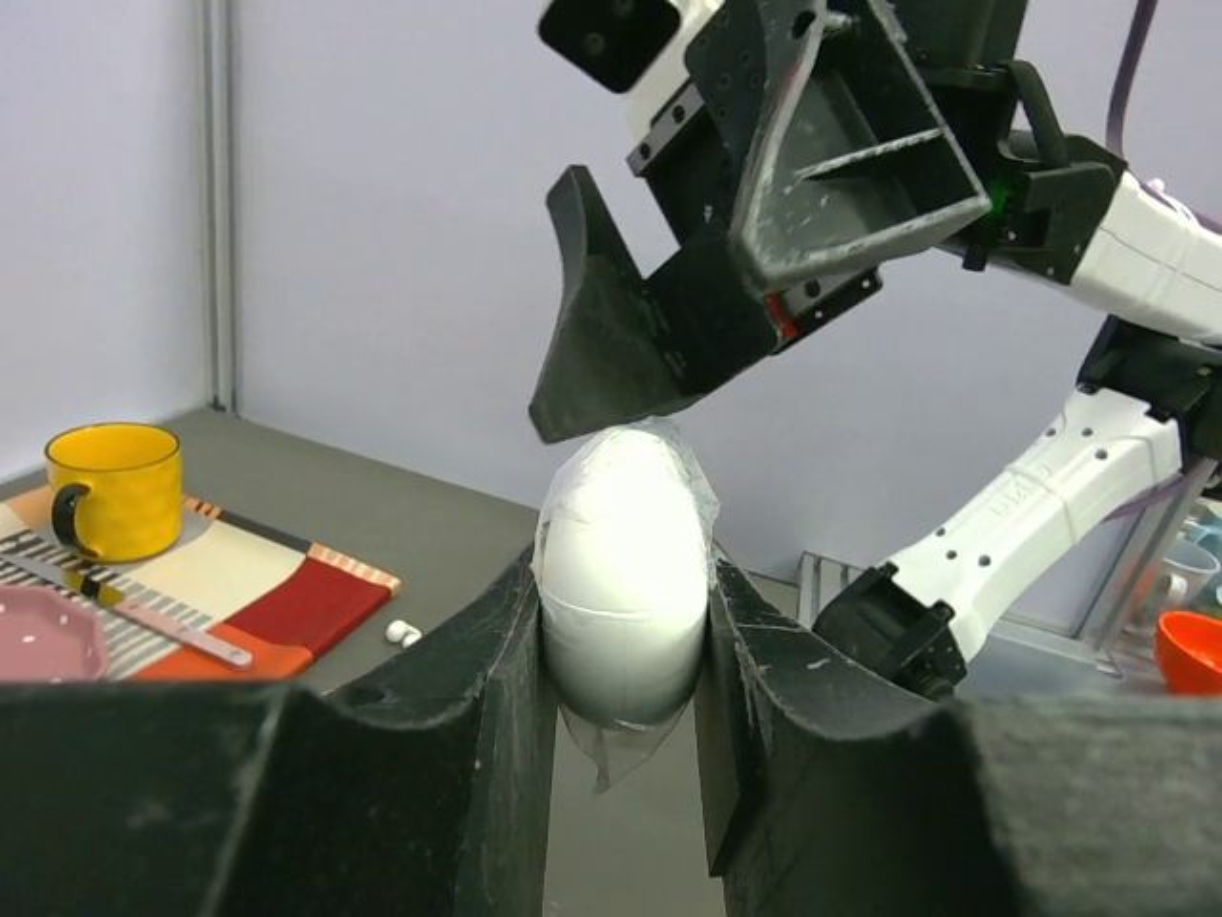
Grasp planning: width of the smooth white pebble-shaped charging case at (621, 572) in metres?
Approximately 0.024 metres.
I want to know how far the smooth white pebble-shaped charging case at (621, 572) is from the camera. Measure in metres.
Roughly 0.097 metres.
